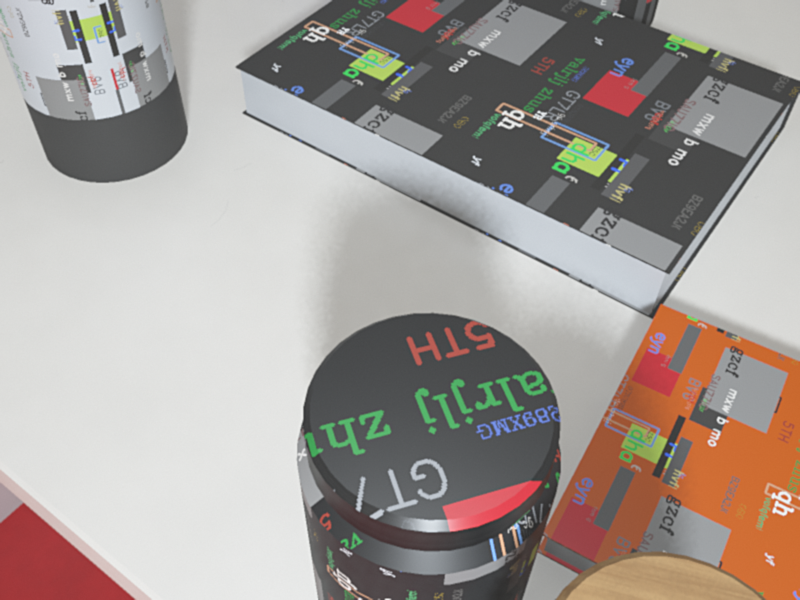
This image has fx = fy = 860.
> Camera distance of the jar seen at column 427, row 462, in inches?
approximately 8.4 in
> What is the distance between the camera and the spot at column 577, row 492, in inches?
approximately 12.4 in
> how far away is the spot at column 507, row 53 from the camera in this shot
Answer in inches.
approximately 18.4 in
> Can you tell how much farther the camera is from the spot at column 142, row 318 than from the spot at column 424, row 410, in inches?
approximately 6.3 in
